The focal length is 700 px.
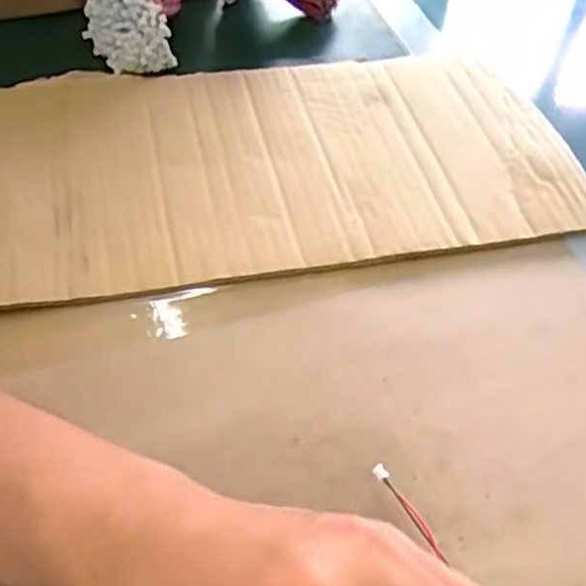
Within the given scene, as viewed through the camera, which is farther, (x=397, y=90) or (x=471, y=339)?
(x=397, y=90)

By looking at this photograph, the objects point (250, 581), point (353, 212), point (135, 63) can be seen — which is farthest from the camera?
point (135, 63)

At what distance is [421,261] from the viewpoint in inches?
16.99

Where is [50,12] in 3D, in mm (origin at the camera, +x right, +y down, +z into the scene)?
(-202, -233, 591)

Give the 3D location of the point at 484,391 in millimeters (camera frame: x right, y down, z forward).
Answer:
(103, 53, 375)

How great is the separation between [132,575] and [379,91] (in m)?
0.420

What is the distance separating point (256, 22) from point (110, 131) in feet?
0.693

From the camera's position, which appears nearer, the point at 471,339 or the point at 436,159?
the point at 471,339

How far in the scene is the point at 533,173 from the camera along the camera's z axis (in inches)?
18.82

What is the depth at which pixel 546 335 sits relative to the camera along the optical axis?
1.311 ft

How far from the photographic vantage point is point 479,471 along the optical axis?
1.125 feet

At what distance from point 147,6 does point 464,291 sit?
310 millimetres

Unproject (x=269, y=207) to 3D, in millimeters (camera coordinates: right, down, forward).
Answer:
(-15, -54, 446)

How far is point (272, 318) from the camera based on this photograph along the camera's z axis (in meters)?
0.400

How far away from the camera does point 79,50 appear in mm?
554

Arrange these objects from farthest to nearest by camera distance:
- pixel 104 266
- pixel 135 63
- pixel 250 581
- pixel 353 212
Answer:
pixel 135 63, pixel 353 212, pixel 104 266, pixel 250 581

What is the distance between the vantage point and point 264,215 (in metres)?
0.441

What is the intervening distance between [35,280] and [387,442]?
8.27 inches

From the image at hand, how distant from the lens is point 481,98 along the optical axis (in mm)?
536

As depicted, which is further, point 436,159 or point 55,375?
point 436,159

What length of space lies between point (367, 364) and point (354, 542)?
7.48 inches

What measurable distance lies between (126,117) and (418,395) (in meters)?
0.281

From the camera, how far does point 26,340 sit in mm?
380
